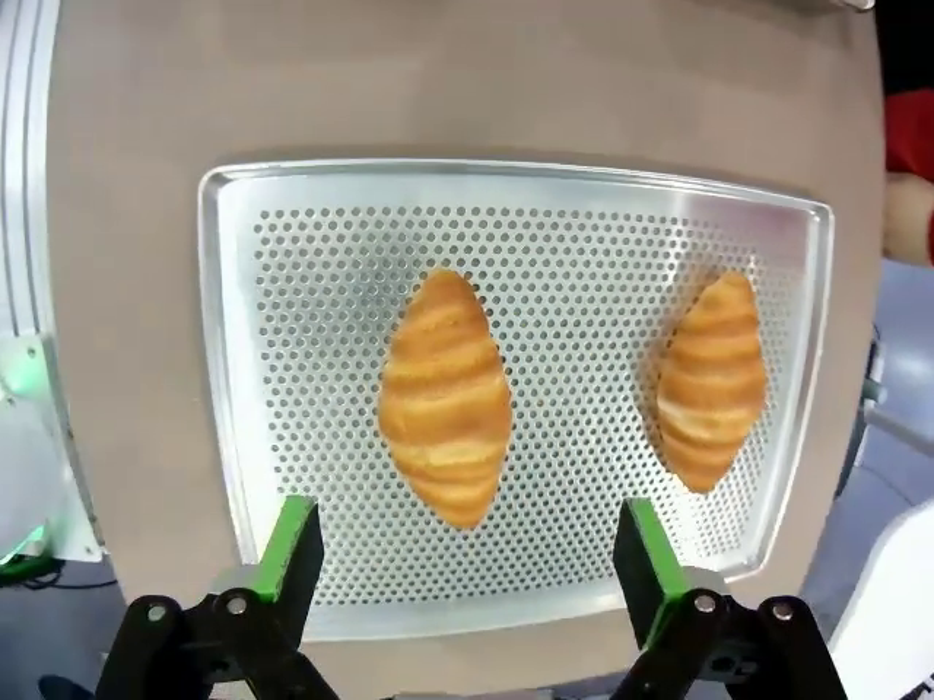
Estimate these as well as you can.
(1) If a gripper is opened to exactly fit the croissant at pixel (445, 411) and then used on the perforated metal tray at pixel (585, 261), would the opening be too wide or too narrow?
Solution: too narrow
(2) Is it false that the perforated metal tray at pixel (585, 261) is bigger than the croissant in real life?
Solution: no
